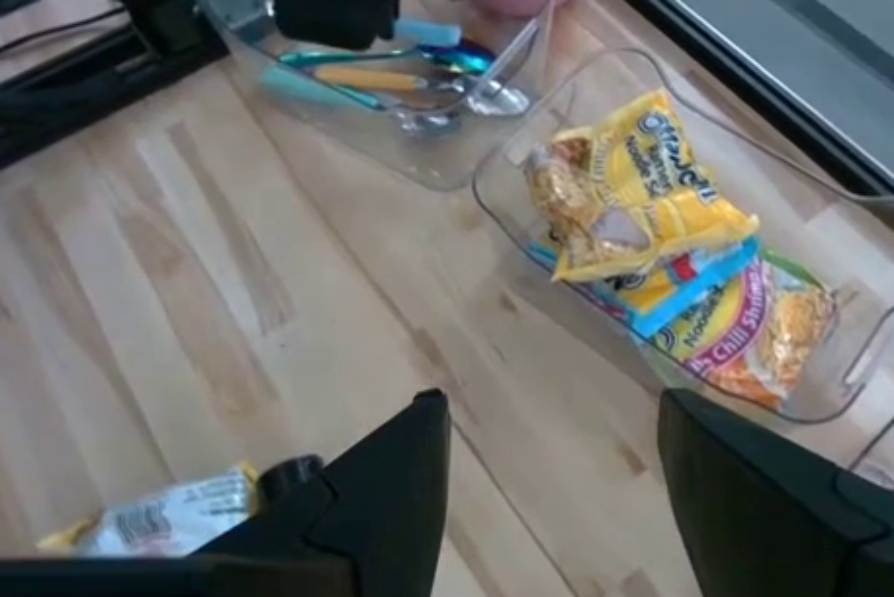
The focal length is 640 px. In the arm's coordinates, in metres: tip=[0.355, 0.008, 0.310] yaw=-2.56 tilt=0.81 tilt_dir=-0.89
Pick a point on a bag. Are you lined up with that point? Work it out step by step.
Bag: at (159, 517)
Where the gripper would land if lowered vertically: (575, 570)
Gap right in the picture: about -0.243 m
Gap up in the picture: about 0.025 m
Picture right, in the arm's axes = (cos(yaw), sin(yaw)) = (cos(-2.56), sin(-2.56)) = (-0.836, -0.549)
Picture up, in the arm's axes = (-sin(yaw), cos(yaw)) = (0.549, -0.836)
Move = gap right * picture right + gap up * picture up = -0.243 * (-0.836, -0.549) + 0.025 * (0.549, -0.836) = (0.217, 0.113) m
Goal = tip + move = (0.355, 0.008) + (0.217, 0.113) = (0.572, 0.121) m
Distance to move = sqrt(0.217^2 + 0.113^2) = 0.245 m
Lined up (within 0.02 m)? 0.245 >= 0.02, so no
